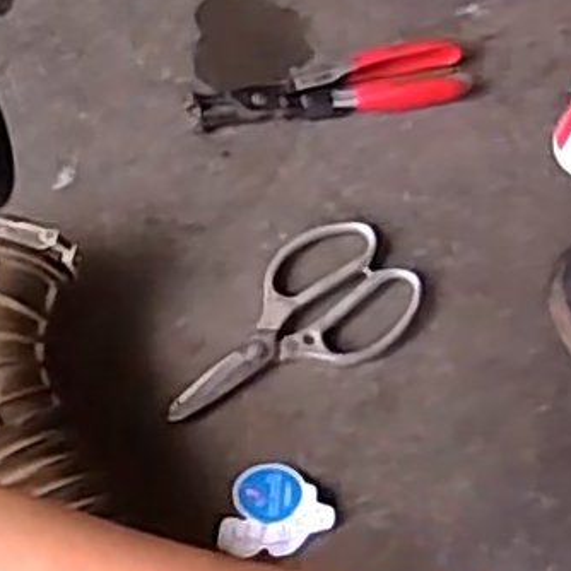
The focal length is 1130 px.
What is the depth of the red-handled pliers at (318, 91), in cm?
84.5
